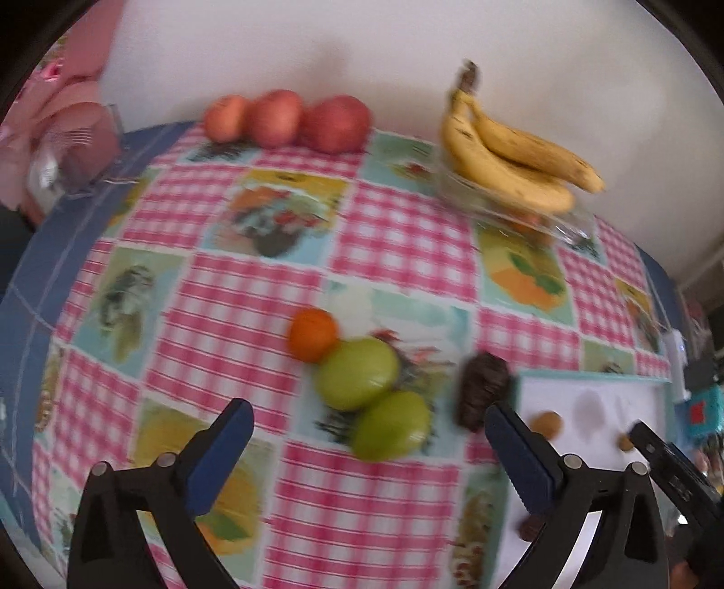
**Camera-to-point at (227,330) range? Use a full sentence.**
From the lens, the point at (227,330) is about 18.6cm away.

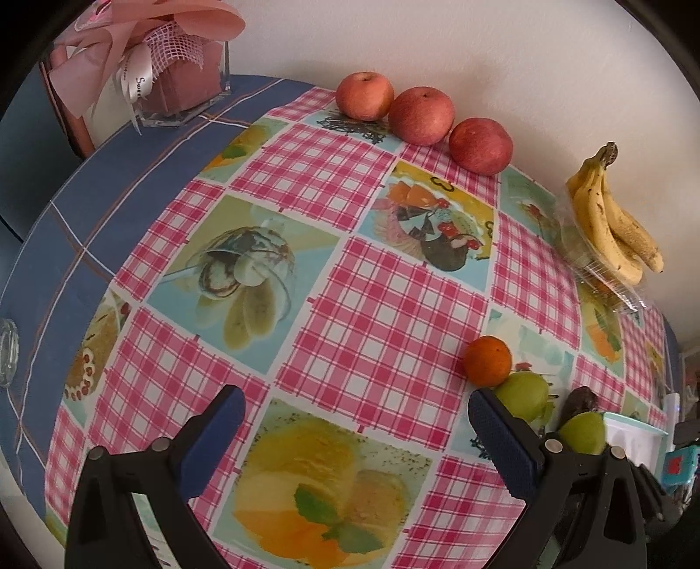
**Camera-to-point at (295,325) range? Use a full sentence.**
From the lens, the point at (295,325) is about 17.3cm away.

